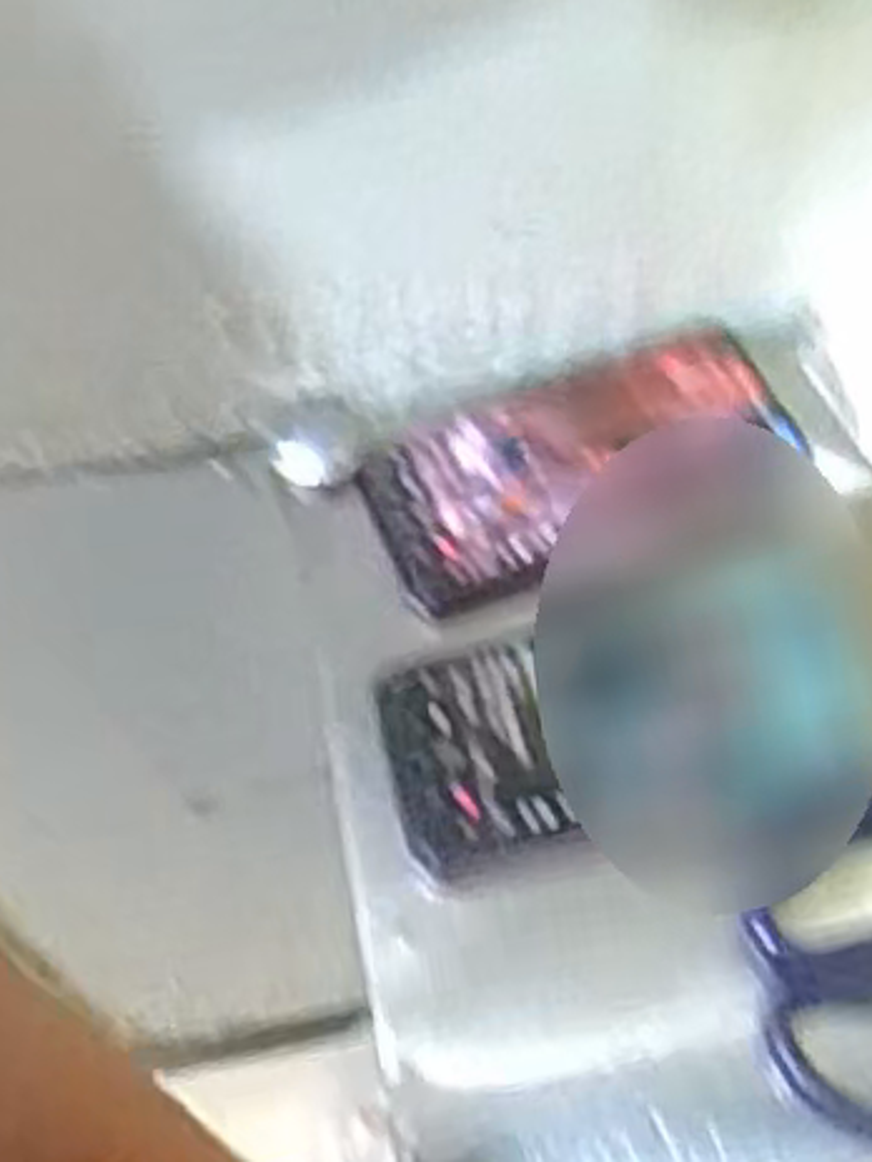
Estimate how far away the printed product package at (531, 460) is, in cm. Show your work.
Edges: (388, 558), (763, 370)
True span ≈ 15.9 cm
Span in pixels = √((763 − 388)² + (558 − 370)²) = 419 px
Focal length ≈ 1550 px
Depth = focal length × true span / span in pixels = 1550 × 15.9 / 419 = 58.8 cm
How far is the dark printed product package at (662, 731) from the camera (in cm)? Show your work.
Edges: (378, 728), (871, 728)
True span ≈ 17.6 cm
Span in pixels = 871 − 378 = 493 px
Depth = focal length × true span / span in pixels = 1550 × 17.6 / 493 = 55.3 cm
